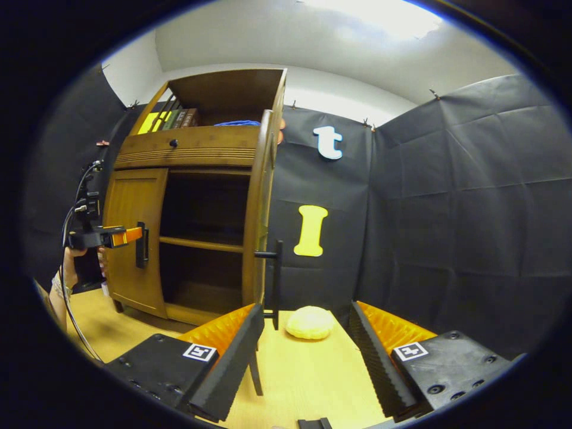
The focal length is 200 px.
pixel column 283, row 295 depth beyond pixel column 221, row 91 (inches) = 12.3
pixel column 320, row 150 depth beyond pixel column 163, row 122 (inches) = 16.8
pixel column 206, row 308 depth beyond pixel column 250, row 196 (inches) = 14.2
distance camera to pixel column 252, row 182 (inches) = 7.4
range pixel column 252, row 182 to pixel column 206, row 308 (inches) = 23.2
